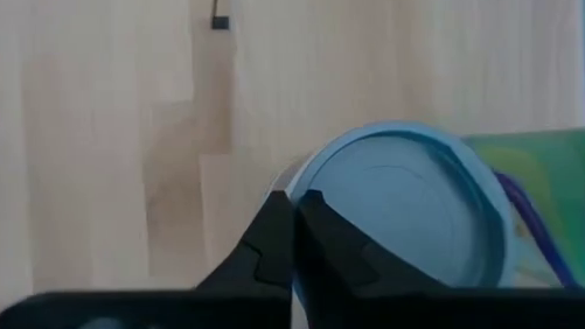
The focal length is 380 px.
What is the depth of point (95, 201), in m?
0.312
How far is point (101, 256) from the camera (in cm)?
31.2
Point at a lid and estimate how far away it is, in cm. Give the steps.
Pixel: (397, 174)
Edge pixels: (329, 144), (510, 243)
Span in the image = sqrt((510 - 329)^2 + (243 - 144)^2) = 206 px
Actual span ≈ 6.3 cm
Distance from the camera = focal length * actual span / span in the image = 380 * 6.3 / 206 = 11.6 cm
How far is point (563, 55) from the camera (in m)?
0.201
